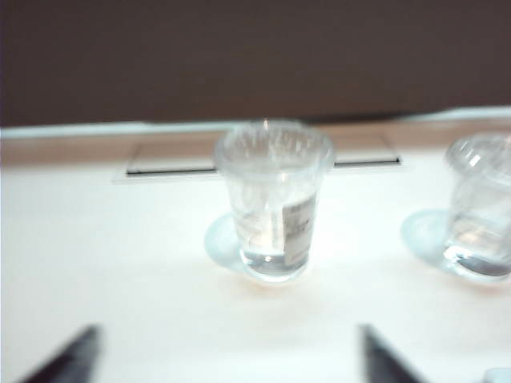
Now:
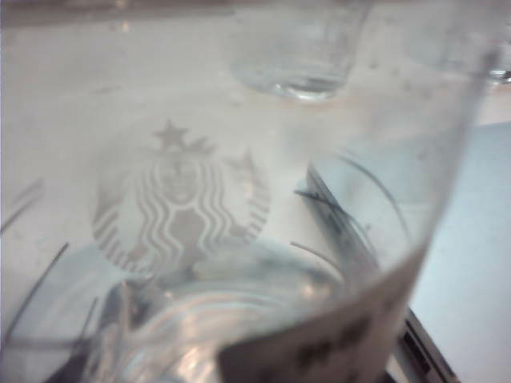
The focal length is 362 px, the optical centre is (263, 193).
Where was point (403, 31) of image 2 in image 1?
out of view
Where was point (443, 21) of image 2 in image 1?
out of view
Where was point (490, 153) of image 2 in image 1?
out of view
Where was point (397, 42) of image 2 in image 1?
out of view
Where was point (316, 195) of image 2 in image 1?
out of view
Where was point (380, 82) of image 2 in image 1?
out of view
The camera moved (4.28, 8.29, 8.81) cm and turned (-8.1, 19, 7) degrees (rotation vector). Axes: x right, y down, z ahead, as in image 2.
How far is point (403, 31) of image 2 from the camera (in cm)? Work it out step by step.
Match in image 1: out of view, so can't triangulate
Estimated depth: about 42.0 cm
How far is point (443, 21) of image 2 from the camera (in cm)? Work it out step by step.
Match in image 1: out of view, so can't triangulate
Estimated depth: about 39.2 cm
